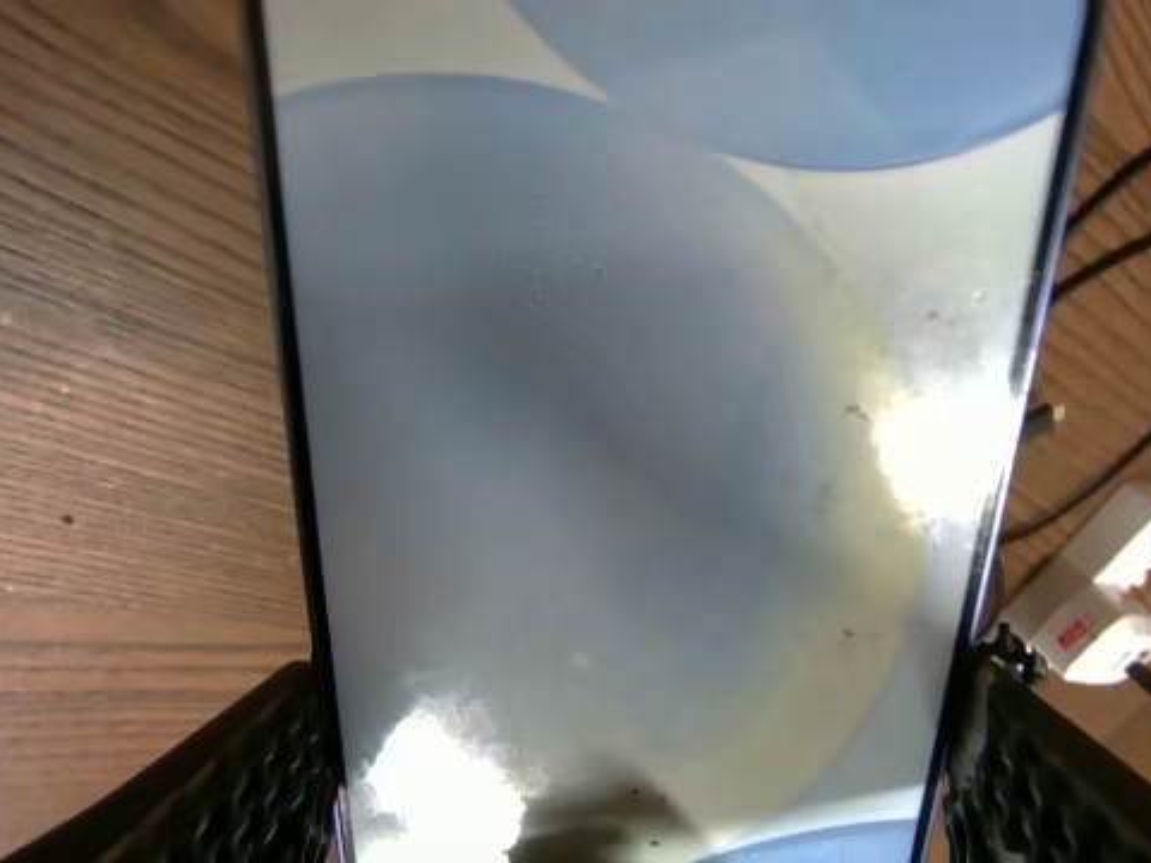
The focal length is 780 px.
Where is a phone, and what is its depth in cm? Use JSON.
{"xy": [663, 226], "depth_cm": 7.4}
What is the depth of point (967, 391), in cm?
8.2
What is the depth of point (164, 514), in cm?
20.6
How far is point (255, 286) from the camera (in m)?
0.179
